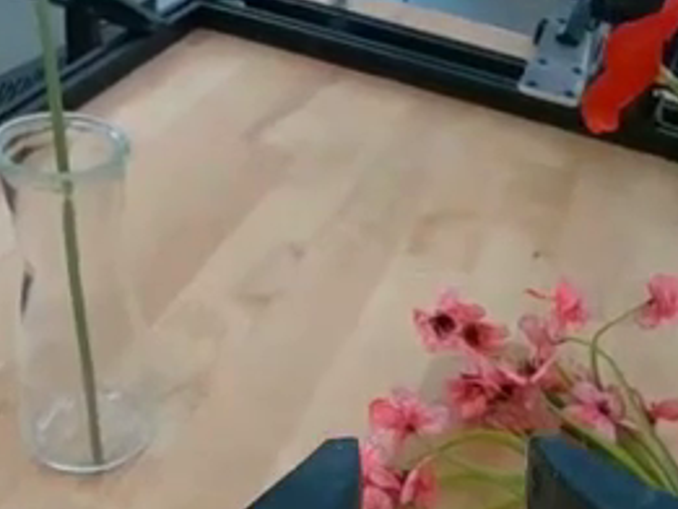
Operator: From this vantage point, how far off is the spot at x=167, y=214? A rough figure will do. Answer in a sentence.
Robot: Looking through the camera, the spot at x=167, y=214 is about 53 cm away.
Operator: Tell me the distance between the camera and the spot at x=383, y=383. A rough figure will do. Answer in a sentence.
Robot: The camera sees the spot at x=383, y=383 at a depth of 43 cm.
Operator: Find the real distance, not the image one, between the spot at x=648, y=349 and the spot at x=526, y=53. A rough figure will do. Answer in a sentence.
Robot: As the crow flies, the spot at x=648, y=349 to the spot at x=526, y=53 is 39 cm.
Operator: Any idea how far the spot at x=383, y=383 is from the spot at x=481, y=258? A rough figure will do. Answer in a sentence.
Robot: The 3D distance between the spot at x=383, y=383 and the spot at x=481, y=258 comes to 14 cm.
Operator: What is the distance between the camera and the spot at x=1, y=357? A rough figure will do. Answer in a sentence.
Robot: The estimated depth of the spot at x=1, y=357 from the camera is 41 cm.
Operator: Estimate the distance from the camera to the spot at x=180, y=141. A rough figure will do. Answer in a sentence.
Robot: In camera coordinates, the spot at x=180, y=141 has a depth of 60 cm.
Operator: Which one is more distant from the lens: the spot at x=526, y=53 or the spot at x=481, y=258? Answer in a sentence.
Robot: Between the spot at x=526, y=53 and the spot at x=481, y=258, the greater distance from the camera belongs to the spot at x=526, y=53.
